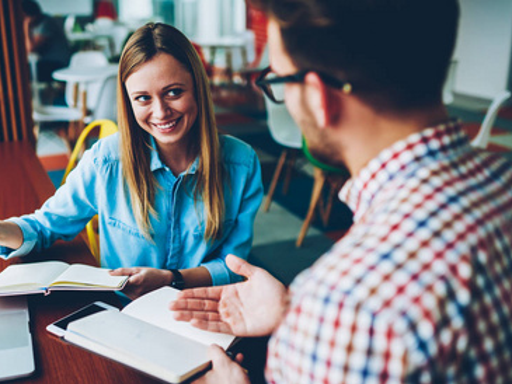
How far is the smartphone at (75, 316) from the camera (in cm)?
113.8
